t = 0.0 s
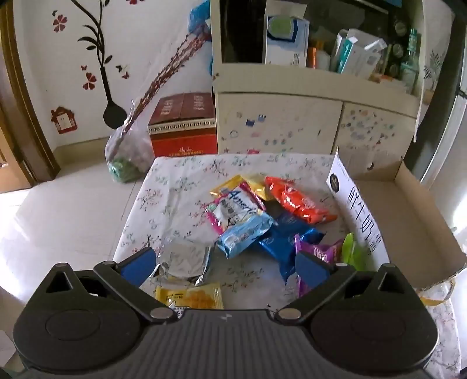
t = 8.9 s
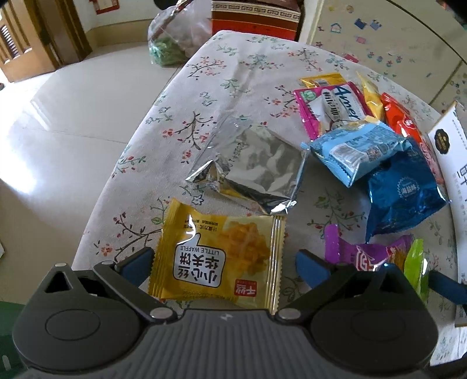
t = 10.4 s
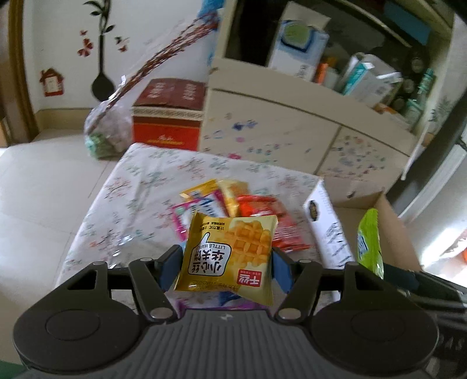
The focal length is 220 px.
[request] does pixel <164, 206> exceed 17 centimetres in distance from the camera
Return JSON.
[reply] {"estimate": true}
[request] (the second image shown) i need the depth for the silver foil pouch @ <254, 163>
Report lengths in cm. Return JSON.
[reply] {"estimate_cm": 14.8}
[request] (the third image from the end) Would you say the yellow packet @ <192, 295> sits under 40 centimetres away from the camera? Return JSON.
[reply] {"estimate": true}
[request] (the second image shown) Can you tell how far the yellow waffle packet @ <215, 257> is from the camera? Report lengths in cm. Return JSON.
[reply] {"estimate_cm": 12.8}
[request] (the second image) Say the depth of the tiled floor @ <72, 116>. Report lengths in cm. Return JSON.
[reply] {"estimate_cm": 57.6}
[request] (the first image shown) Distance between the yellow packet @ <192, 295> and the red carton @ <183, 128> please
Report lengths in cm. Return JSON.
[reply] {"estimate_cm": 50.3}
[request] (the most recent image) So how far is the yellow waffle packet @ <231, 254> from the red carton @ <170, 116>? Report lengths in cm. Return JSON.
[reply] {"estimate_cm": 53.6}
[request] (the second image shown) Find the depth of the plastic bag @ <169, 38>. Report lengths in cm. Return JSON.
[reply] {"estimate_cm": 55.7}
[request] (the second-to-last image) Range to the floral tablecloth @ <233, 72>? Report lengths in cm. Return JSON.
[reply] {"estimate_cm": 22.6}
